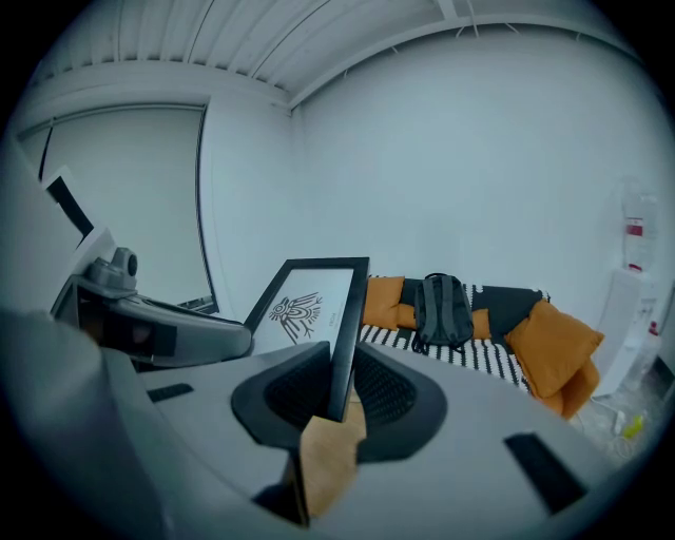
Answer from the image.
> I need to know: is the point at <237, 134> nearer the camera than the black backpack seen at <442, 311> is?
no
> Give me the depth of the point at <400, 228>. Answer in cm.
114.7 centimetres
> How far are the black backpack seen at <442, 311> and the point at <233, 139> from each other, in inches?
89.6 inches
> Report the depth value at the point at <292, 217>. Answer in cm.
174.2 centimetres
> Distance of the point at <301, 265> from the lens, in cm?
17.2 centimetres
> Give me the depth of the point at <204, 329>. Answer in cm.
7.2 centimetres
